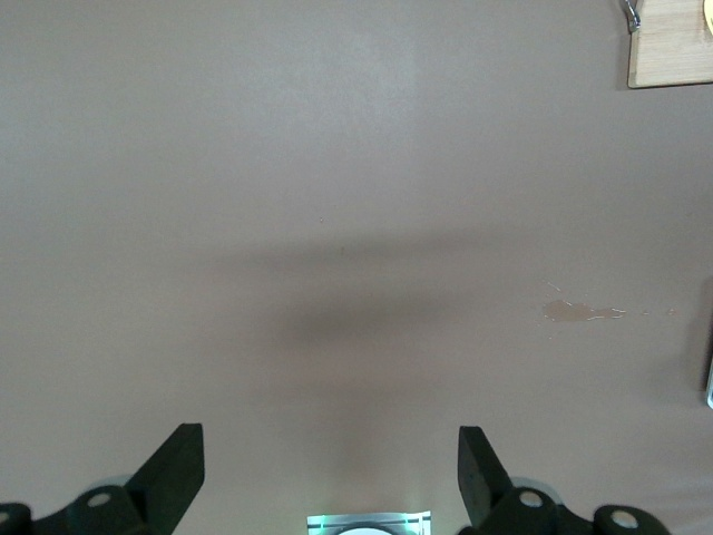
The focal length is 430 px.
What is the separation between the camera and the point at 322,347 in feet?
1.93

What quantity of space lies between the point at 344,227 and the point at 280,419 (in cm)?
29.2

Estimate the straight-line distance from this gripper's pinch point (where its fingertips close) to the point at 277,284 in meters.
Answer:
0.42

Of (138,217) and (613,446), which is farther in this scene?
(613,446)

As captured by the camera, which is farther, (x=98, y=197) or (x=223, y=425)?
(x=223, y=425)

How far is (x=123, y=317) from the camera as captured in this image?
57.5 cm

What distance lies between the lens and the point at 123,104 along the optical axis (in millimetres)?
506

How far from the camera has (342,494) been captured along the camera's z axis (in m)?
0.65

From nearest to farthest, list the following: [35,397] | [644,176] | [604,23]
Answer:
1. [604,23]
2. [644,176]
3. [35,397]

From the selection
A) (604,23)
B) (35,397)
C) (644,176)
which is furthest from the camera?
(35,397)

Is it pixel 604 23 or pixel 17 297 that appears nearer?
pixel 604 23

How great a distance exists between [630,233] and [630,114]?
0.15 meters

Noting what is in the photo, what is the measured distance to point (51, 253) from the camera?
0.55 metres

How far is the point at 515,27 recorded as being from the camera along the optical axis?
1.601ft

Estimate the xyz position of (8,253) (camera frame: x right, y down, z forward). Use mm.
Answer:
(-453, -24, 551)

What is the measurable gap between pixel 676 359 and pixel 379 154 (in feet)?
1.65

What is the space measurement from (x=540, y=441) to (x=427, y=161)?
44.0 centimetres

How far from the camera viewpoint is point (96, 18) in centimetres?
48.2

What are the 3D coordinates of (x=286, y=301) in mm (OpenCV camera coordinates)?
(-97, 39, 572)

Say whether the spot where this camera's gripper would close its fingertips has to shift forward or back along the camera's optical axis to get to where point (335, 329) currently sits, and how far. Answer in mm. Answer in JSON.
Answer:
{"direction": "forward", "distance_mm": 418}

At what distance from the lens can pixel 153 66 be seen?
19.50 inches

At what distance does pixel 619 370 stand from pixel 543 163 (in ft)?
1.04

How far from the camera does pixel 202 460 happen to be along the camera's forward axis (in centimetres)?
15.2

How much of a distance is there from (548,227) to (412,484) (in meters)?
0.42

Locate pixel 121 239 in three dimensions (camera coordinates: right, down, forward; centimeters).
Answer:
(-30.4, -4.2, 54.8)

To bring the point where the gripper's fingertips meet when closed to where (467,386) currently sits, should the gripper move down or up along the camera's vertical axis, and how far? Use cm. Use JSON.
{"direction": "down", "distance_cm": 9.8}

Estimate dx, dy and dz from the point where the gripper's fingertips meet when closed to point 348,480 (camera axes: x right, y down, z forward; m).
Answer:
(-0.007, 0.251, 0.482)
